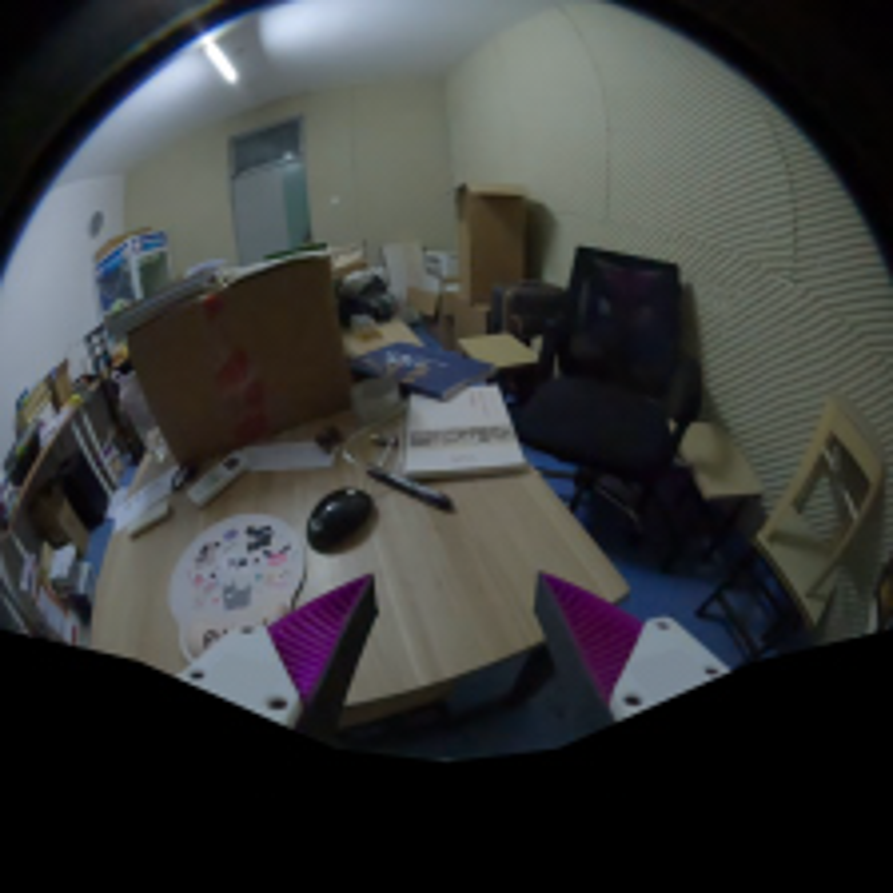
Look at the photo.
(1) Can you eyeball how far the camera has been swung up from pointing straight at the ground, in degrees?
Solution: ~52 deg
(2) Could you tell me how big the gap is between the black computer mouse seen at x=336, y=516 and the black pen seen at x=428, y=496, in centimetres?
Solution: ~4cm
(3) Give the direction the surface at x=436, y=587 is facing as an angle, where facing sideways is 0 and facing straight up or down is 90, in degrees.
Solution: ~90 deg
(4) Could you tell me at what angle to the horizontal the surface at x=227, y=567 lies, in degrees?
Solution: ~1 deg
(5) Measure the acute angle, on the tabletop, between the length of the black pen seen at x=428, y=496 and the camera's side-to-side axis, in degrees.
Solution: ~34 deg
